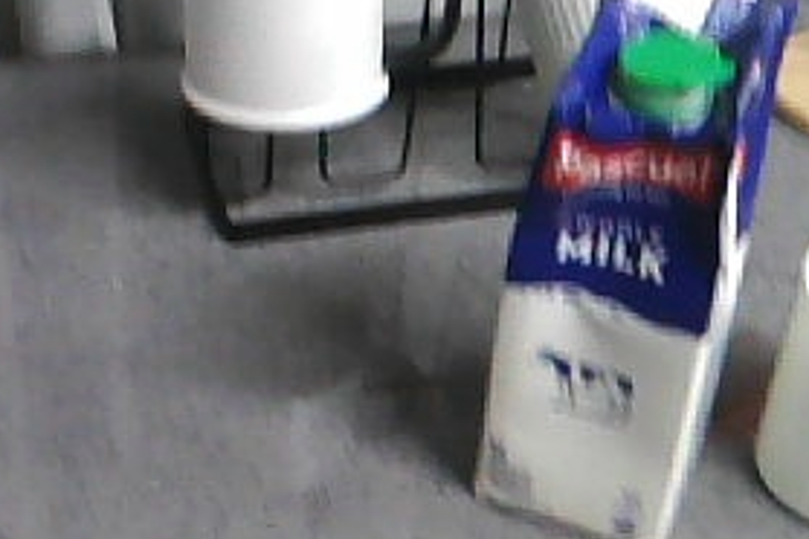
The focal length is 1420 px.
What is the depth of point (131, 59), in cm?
82.1
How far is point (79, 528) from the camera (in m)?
0.540
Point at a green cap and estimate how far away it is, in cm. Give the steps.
Pixel: (677, 70)
Opposite edges: (618, 63), (719, 86)
Size in pixels = sqrt((719 - 618)**2 + (86 - 63)**2) = 104 px
True size ~ 3.1 cm
Distance from the camera = focal length * true size / size in pixels = 1420 * 3.1 / 104 = 42.3 cm
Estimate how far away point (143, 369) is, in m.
0.613
